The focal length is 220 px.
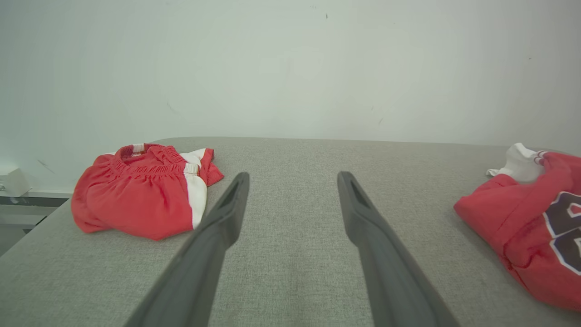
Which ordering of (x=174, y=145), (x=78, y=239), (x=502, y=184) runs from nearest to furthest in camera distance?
(x=78, y=239), (x=502, y=184), (x=174, y=145)

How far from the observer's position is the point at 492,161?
0.413 metres

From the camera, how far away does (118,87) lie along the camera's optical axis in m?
0.557

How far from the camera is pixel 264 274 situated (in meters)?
0.204

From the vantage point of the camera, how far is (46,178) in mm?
673

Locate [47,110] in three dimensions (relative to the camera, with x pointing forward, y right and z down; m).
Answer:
(0.573, -0.676, -0.175)

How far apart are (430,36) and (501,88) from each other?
0.895 feet

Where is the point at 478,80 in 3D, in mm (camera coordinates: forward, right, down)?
(578, 511, -254)

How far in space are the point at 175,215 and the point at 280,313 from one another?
14.4 centimetres

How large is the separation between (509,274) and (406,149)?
276mm

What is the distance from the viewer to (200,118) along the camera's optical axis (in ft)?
1.979

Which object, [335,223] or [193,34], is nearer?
[335,223]

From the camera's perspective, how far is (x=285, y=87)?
574 mm

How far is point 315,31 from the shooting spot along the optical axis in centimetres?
51.7

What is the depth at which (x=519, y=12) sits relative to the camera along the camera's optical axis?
1.647ft

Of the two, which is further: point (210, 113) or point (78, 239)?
point (210, 113)

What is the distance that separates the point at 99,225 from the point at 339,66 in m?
0.568

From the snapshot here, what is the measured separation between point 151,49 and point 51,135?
1.368 feet

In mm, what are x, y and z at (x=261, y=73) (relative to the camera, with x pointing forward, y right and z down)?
(556, -75, -253)

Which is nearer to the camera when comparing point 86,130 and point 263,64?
point 263,64

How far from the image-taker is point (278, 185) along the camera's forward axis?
0.311m

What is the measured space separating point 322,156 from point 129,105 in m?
0.547

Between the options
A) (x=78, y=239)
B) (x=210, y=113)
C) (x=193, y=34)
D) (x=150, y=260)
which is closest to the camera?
(x=150, y=260)
